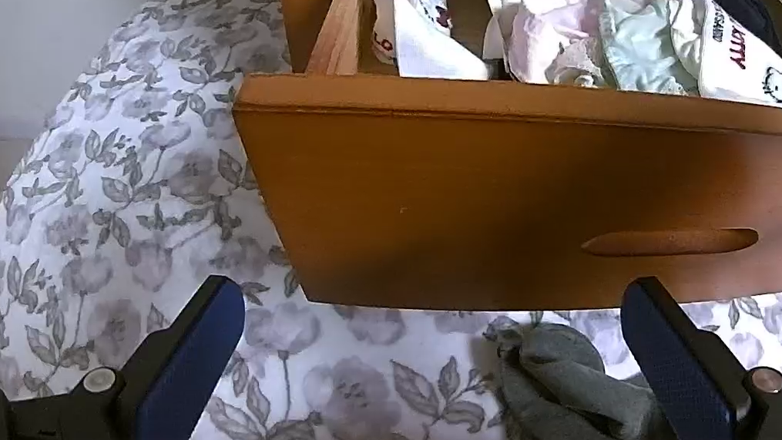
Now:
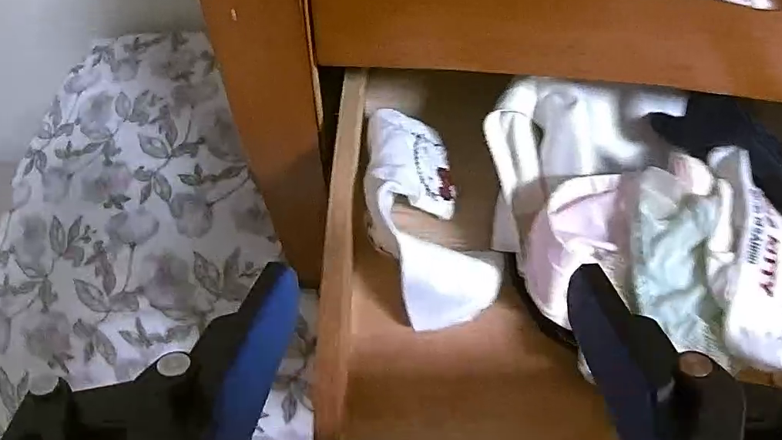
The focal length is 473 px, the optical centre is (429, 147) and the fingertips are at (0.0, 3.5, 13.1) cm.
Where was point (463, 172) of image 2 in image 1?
[459, 14]
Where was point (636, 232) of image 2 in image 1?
[604, 19]
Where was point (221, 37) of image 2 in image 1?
out of view
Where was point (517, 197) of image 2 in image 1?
[502, 14]
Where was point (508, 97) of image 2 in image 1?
out of view
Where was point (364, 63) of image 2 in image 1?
out of view
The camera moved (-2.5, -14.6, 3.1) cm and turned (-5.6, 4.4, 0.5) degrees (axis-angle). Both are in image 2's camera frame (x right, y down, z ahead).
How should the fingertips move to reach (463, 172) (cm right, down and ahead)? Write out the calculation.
In image 1: (459, 14)
Lens distortion: small
Corrected for the turn = (459, 14) rotated by (5.6, -4.4, -0.5) degrees = (422, -37)
Parallax in y = -37 - 172 = -209 px
Pixels from centre = -37 - 147 = -184 px
Depth = (focal length * move down - pixels from centre * move ahead) / parallax = (473 * (-14.6) - (-184) * 3.1) / (-209) = (-6905.8 - (-570.4)) / (-209) = -6335.4 / (-209) = 30.3 cm
Right of the camera = (x - centre x) * depth / focal length = (463 - 429) * 30.3 / 473 = 2.2 cm
Down from the camera = (y - centre y) * depth / focal length = (172 - 147) * 30.3 / 473 = 1.6 cm
Offset = (right, down, depth) - fingertips = (2.2, 1.6, 30.3) - (0.0, 3.5, 13.1) = (2.2, -1.9, 17.2) cm
Between the fingers? no
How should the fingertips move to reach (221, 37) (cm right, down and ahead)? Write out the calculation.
In image 1: out of view, so can't triangulate
Depth ~ 19.5 cm
Right of the camera ~ -9.4 cm
Down from the camera ~ -5.0 cm
Offset = (right, down, depth) - fingertips = (-9.4, -5.0, 19.5) - (0.0, 3.5, 13.1) = (-9.4, -8.5, 6.4) cm
Between the fingers? no
